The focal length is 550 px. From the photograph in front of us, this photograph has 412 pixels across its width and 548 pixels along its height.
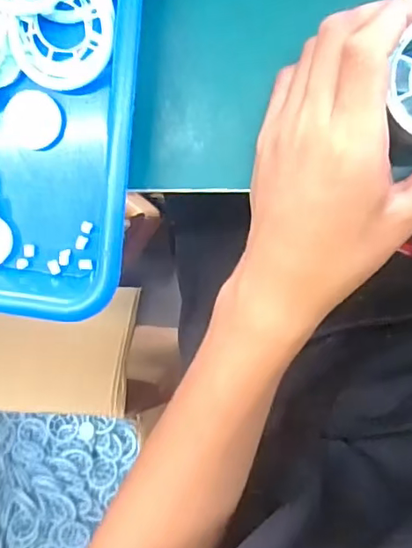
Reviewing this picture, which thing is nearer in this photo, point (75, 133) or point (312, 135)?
point (312, 135)

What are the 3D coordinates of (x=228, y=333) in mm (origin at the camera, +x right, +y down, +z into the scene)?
(12, 31, 289)

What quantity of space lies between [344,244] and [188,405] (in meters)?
0.131

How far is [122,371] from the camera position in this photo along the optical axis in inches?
27.37

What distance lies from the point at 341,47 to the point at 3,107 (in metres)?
0.186

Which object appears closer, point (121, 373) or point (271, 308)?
point (271, 308)

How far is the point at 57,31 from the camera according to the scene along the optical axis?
30.0cm

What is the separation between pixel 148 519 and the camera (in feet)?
1.062

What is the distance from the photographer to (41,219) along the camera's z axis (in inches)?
12.43

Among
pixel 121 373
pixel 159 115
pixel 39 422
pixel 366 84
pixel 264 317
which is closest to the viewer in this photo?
pixel 366 84

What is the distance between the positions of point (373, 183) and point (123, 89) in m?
0.134

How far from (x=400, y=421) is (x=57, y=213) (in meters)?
0.268

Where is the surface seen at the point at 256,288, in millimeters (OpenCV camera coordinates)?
(25, 7, 274)

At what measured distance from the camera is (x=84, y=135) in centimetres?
31.0

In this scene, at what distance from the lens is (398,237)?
0.254 metres

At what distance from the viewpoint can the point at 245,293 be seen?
0.919 ft

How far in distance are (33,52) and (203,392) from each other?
0.207 metres

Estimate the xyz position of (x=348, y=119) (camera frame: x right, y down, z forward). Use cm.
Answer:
(6.0, -6.5, 22.9)

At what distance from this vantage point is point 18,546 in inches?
40.90

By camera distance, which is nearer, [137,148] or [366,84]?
[366,84]

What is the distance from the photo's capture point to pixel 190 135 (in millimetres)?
302

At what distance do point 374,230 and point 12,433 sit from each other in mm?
921

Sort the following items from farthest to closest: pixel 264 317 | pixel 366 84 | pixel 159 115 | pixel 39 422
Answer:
pixel 39 422
pixel 159 115
pixel 264 317
pixel 366 84
